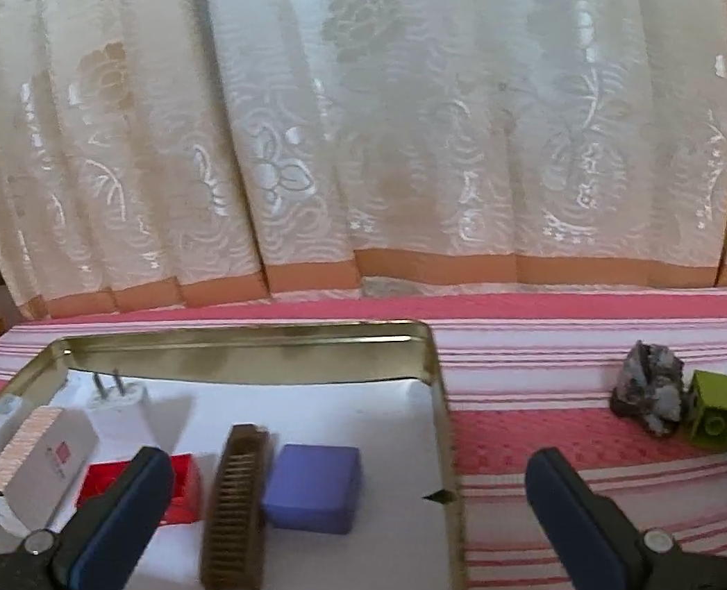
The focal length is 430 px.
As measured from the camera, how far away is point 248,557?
0.14 metres

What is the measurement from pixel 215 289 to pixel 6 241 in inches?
12.61

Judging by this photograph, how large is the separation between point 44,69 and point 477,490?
1.744 feet

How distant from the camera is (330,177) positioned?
1.202 feet

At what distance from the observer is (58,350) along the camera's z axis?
0.27 metres

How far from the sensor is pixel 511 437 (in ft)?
0.73

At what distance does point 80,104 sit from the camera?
33.1 centimetres

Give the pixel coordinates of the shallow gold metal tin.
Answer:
[448, 411]

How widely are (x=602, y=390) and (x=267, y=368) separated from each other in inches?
8.93

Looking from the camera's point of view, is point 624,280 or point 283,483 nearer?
point 283,483

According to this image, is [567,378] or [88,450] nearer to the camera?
[88,450]

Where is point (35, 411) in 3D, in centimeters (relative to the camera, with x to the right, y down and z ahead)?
(-19.9, 6.7, 19.4)

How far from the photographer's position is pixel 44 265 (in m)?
0.41

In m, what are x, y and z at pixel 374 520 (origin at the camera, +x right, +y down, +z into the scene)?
(0.006, 0.101, 0.172)

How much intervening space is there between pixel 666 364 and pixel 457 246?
21.6 centimetres

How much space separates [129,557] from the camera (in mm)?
68

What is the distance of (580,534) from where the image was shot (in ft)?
0.23

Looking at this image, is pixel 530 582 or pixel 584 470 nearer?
pixel 530 582
